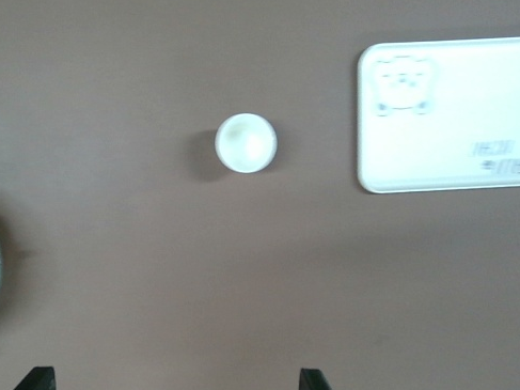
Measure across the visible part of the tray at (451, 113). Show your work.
True size ≈ 22.4 cm
Edges: (445, 41), (453, 189)
Size in the image = sqrt((453 - 445)^2 + (189 - 41)^2) = 148 px
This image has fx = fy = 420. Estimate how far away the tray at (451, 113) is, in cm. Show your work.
Depth = focal length * true size / size in the image = 420 * 22.4 / 148 = 63.6 cm
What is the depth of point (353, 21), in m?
0.612
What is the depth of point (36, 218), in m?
0.644
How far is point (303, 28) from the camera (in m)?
0.612
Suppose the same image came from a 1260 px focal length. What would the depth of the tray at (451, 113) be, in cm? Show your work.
Depth = focal length * true size / size in the image = 1260 * 22.4 / 148 = 190.7 cm
